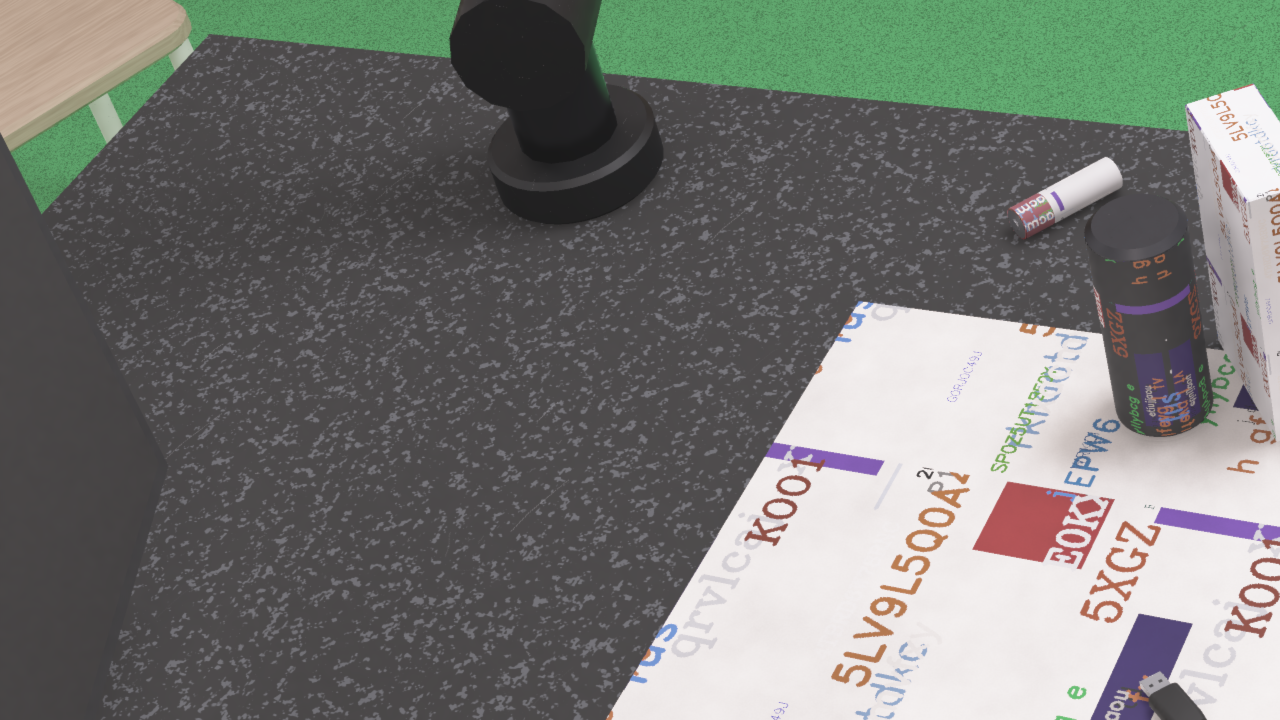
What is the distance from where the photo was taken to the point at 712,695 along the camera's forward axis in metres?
1.37

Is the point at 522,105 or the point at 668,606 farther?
the point at 522,105

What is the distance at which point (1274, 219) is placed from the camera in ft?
4.29

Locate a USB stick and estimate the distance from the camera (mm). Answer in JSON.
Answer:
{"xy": [1170, 699], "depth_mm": 1278}

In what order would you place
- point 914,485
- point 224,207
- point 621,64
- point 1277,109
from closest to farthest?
point 914,485 → point 224,207 → point 1277,109 → point 621,64

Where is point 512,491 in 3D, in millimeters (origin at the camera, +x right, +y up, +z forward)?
(-74, -76, 1528)

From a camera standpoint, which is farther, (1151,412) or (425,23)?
(425,23)

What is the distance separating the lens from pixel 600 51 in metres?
3.51

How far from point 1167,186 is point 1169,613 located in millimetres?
348

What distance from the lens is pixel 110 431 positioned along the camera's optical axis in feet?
4.56

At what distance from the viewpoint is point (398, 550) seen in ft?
4.97

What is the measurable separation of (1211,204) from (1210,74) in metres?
1.82

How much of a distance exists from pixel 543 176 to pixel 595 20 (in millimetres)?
107

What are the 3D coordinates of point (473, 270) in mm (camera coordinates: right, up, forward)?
(-108, 58, 1697)

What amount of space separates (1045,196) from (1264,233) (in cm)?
27.4

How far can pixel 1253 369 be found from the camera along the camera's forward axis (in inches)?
55.27

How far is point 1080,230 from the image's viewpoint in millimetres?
1576

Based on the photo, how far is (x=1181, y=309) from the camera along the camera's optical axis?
137.0cm
